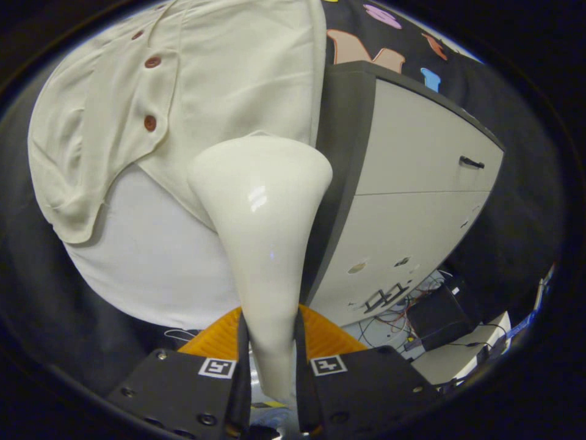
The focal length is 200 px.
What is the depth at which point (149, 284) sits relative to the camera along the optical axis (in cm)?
21.0

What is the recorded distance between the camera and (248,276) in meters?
0.114

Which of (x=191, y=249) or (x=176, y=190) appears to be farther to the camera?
(x=191, y=249)

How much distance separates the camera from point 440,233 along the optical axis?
35.1 centimetres

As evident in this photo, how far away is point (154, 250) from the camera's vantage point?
0.188 metres

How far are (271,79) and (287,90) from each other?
0.057ft

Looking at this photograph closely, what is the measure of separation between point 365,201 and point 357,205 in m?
0.012

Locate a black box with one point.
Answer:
(437,318)

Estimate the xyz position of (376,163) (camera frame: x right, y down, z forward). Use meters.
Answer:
(0.084, -0.065, 0.182)

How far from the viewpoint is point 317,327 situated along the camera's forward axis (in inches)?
4.10

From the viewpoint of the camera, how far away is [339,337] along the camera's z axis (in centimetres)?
9.1

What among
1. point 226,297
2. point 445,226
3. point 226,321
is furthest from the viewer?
point 445,226

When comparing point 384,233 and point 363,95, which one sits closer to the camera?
point 363,95

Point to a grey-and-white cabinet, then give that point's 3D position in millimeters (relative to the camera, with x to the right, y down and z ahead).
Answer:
(416, 201), at (176, -31, 244)

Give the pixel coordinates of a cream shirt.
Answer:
(221, 79)

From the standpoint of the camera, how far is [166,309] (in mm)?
246

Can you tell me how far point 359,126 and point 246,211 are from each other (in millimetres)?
129

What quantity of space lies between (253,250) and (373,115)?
0.529 feet

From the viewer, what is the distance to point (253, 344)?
106mm

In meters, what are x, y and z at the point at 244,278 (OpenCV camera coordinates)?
(-0.029, 0.041, 0.114)

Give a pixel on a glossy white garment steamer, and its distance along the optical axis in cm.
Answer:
[260,208], 11.4 cm
